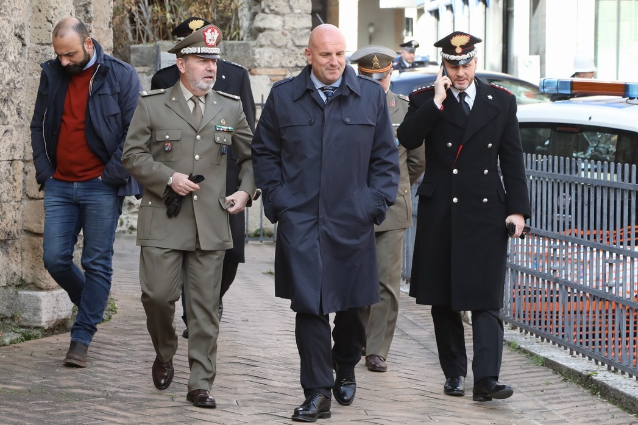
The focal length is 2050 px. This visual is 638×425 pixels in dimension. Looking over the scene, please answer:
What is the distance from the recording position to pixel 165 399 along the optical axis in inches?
415

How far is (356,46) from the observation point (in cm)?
7670

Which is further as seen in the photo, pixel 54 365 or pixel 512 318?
pixel 512 318

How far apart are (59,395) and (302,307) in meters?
1.42

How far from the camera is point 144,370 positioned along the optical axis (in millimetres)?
11693

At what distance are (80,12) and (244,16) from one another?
9470 millimetres

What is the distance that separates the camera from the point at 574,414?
10.8 meters

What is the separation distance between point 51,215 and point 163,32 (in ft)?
44.6

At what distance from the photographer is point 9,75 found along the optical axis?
12.9m

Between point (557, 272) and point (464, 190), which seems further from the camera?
point (557, 272)

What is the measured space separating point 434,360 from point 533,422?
2597mm

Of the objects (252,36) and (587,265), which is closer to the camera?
(587,265)

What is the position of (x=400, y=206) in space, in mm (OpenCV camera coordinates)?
(488, -35, 12374)

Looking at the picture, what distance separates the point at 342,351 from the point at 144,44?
13816mm

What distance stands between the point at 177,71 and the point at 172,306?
2567 mm

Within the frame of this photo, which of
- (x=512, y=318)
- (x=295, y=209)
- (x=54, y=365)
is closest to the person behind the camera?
(x=295, y=209)

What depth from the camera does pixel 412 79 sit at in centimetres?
2676

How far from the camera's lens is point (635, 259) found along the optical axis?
11.3 m

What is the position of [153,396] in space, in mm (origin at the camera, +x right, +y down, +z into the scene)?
(-858, 955, 10668)

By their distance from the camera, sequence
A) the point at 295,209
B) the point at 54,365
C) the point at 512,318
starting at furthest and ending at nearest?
the point at 512,318 > the point at 54,365 > the point at 295,209

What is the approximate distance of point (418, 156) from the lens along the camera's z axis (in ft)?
41.6

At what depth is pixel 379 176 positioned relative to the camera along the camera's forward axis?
10.3 m

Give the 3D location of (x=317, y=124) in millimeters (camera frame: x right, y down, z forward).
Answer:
(-6, -433, 10100)
